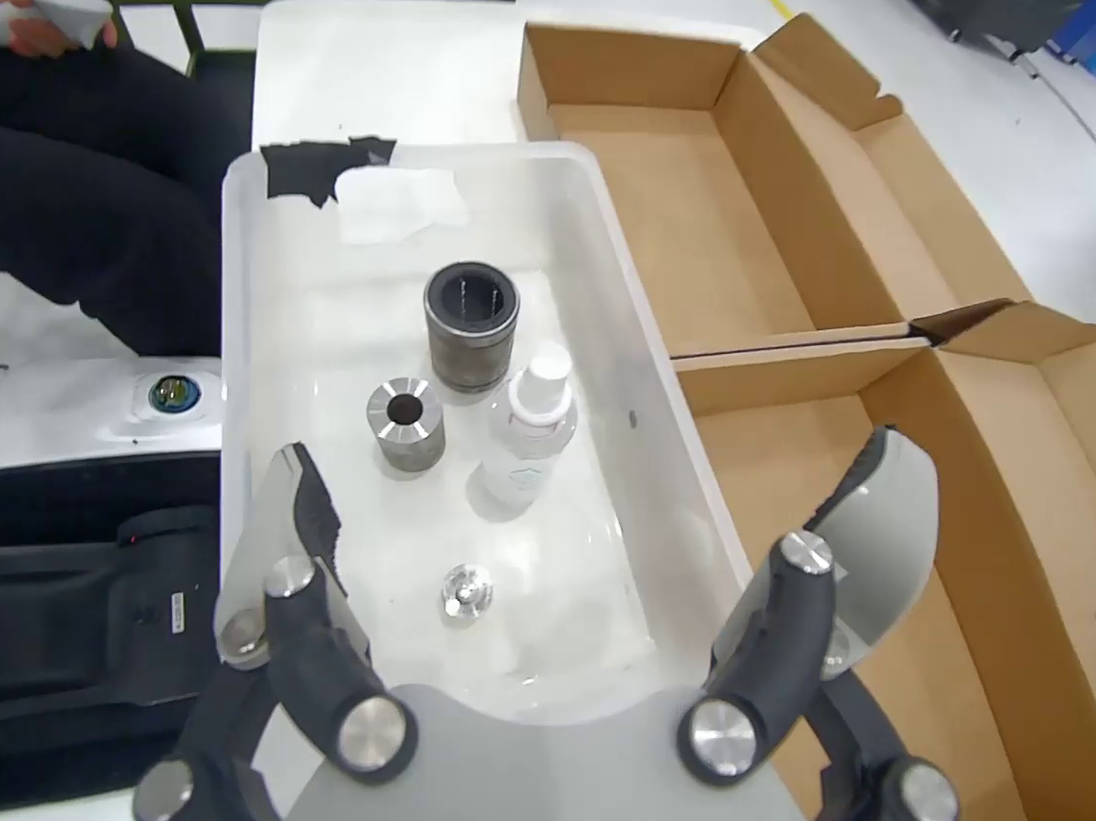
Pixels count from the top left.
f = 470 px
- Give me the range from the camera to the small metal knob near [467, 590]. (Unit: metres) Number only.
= 0.247
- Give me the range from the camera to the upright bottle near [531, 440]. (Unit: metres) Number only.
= 0.196
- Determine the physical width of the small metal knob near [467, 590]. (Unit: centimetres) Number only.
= 2.6
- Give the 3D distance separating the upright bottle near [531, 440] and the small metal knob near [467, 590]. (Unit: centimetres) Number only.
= 10.5
